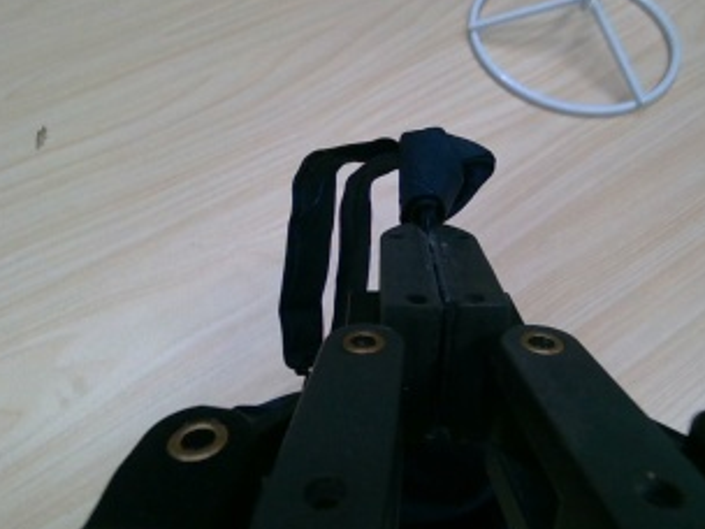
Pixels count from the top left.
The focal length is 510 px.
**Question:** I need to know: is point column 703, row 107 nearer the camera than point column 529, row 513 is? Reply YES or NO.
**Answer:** NO.

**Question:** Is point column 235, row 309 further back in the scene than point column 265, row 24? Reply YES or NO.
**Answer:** NO.

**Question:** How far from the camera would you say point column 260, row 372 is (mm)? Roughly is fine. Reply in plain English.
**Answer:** In camera coordinates, point column 260, row 372 has a depth of 230 mm.

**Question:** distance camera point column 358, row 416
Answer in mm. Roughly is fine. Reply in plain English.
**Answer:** The camera depth at point column 358, row 416 is 62 mm.

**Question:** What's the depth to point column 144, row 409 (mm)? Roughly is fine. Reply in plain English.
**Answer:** The range from the camera to point column 144, row 409 is 225 mm.

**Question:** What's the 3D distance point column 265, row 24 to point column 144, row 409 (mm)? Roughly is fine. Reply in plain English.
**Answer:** The actual distance between point column 265, row 24 and point column 144, row 409 is close to 246 mm.

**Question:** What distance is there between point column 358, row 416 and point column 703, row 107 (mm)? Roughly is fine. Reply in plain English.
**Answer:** The segment joining point column 358, row 416 and point column 703, row 107 has a length of 338 mm.

